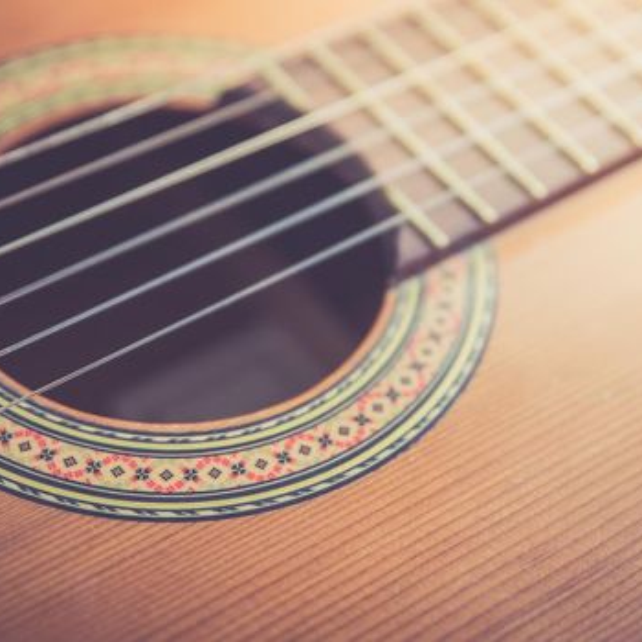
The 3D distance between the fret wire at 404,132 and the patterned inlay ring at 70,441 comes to 80 millimetres.
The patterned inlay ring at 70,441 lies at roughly 191 millimetres from the camera.
